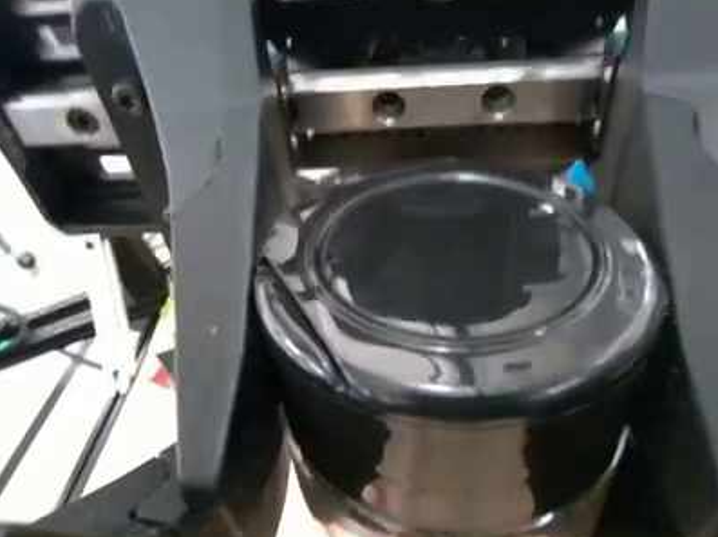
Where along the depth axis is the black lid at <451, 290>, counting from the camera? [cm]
~6.3cm.
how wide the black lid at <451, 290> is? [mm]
~43mm.
